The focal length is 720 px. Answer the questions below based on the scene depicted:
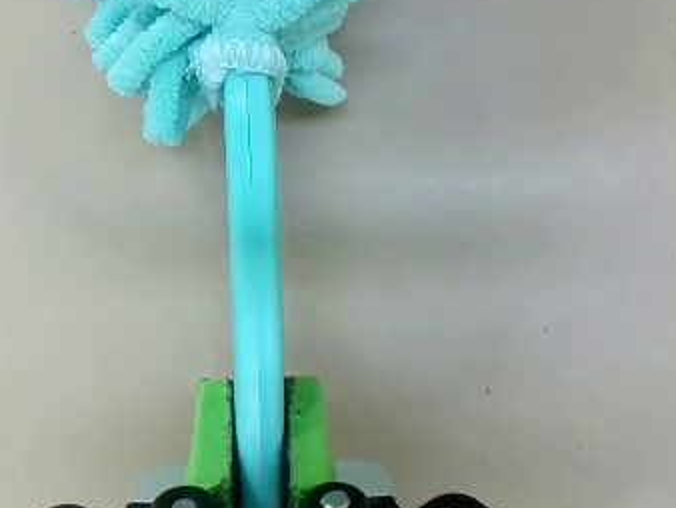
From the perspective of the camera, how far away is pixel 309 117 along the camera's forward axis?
225 millimetres

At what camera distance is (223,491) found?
0.116m

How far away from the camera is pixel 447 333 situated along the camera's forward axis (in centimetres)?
22.4

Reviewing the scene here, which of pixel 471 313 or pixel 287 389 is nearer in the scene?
pixel 287 389

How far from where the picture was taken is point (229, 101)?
0.132 meters

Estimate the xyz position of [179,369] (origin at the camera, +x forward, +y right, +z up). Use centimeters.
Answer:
(22.7, -5.1, -3.8)

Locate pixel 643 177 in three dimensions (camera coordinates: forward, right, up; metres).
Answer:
(0.222, 0.101, 0.023)

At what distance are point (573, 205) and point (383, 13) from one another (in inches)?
3.39

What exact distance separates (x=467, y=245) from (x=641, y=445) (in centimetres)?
9.1

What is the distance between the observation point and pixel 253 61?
13.0 centimetres

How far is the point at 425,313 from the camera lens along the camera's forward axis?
0.225 metres

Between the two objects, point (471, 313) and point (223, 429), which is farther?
point (471, 313)

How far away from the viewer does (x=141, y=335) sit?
0.745ft

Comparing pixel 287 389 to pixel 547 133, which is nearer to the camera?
pixel 287 389

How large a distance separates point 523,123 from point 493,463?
0.354 ft

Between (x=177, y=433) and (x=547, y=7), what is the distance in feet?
0.606

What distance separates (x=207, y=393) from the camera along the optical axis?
13.6 centimetres

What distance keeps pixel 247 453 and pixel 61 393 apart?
12.5 cm

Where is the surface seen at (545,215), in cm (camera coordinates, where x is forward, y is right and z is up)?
(22.3, 6.6, 1.2)

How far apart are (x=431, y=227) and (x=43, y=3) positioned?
0.504 feet

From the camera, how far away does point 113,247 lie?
0.227 metres
